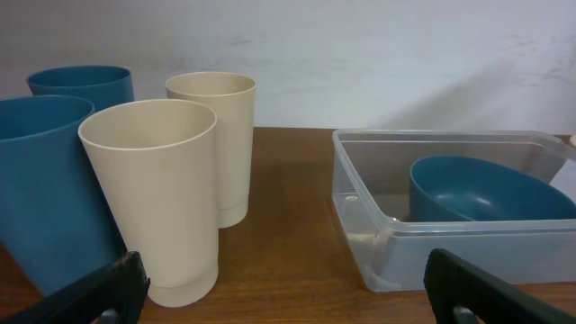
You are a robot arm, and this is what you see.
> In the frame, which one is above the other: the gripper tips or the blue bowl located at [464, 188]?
the blue bowl located at [464, 188]
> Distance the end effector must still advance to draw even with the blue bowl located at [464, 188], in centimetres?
27.8 cm
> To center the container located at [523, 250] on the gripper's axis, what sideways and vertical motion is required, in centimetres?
right 21.1 cm and down 11.3 cm
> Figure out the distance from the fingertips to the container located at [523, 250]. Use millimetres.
271 mm
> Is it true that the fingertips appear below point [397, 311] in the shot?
no
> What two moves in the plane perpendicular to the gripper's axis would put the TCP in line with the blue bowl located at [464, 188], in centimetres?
right 24.6 cm and down 13.9 cm
